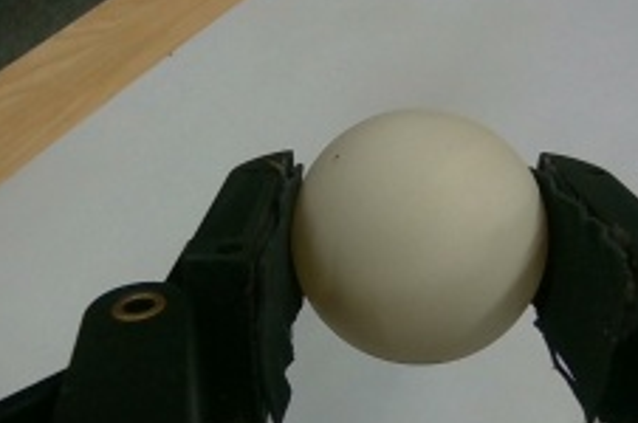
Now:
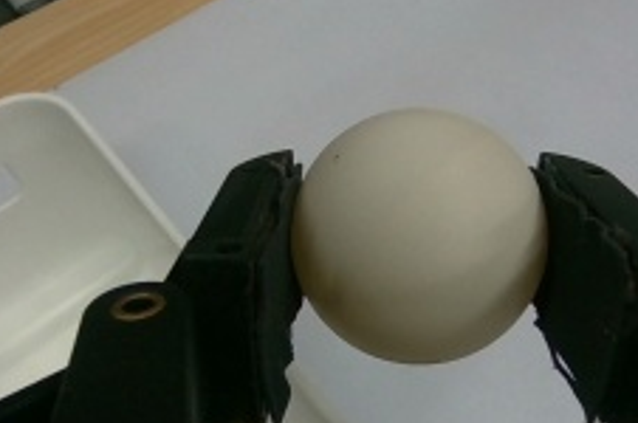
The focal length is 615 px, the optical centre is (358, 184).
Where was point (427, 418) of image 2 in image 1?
out of view
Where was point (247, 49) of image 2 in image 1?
[90, 204]
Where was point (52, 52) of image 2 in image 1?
out of view
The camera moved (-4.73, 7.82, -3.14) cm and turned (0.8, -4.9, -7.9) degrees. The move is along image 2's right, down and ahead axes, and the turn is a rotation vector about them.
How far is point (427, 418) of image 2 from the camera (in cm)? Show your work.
In image 1: out of view, so can't triangulate
Depth ≈ 24.4 cm
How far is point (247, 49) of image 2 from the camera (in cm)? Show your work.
In image 1: (90, 204)
Lens distortion: small
Without the rotation = (90, 204) rotated by (-0.8, 4.9, 7.9) degrees = (150, 179)
Shift in y = 179 − 49 = 130 px
Pixels from centre = 179 − 184 = -5 px
Depth = (focal length × move down − pixels from centre × move ahead) ÷ shift = (615 × 7.82 − (-5) × (-3.14)) ÷ 130 = (4809.3 − 15.7) ÷ 130 = 4793.6 ÷ 130 = 36.9 cm
